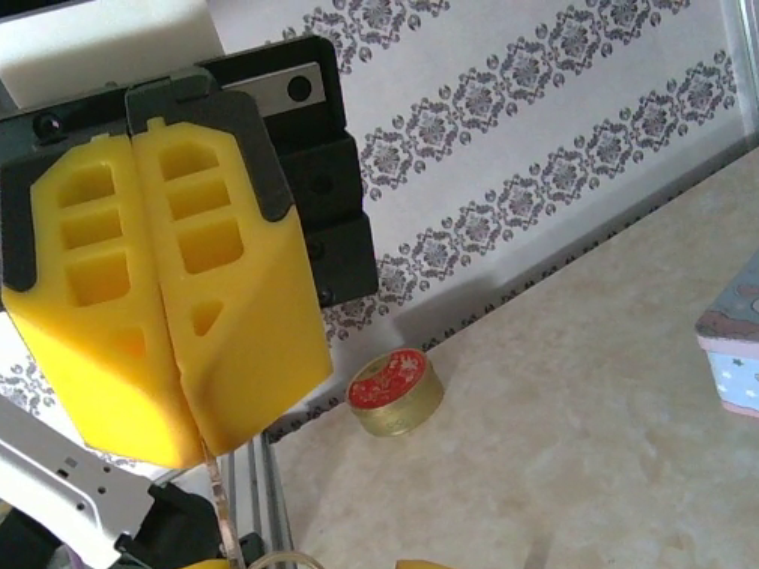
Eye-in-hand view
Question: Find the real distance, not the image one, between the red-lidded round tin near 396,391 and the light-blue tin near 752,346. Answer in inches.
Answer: 12.0 inches

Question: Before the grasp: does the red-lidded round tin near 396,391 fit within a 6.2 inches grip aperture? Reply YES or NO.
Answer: YES

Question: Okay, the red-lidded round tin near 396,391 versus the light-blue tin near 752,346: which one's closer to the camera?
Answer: the light-blue tin

